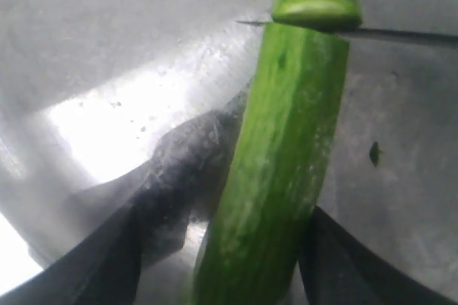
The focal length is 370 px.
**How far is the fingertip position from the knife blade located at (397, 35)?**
~8.5 centimetres

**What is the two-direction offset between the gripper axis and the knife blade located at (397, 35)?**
right by 5.7 centimetres; up by 5.9 centimetres

